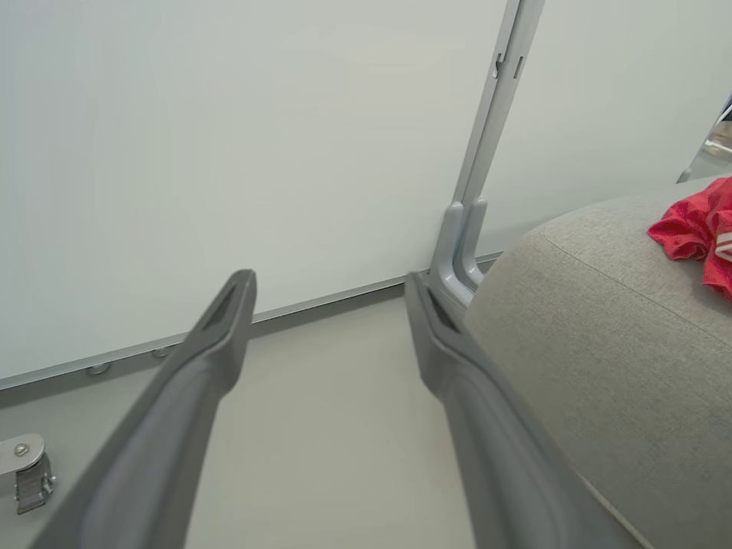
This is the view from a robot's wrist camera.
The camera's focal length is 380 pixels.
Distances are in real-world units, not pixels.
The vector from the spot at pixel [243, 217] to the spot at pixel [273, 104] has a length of 6.3 inches.
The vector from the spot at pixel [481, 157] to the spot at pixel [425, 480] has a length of 22.1 inches.
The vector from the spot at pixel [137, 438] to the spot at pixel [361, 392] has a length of 23.9 inches.
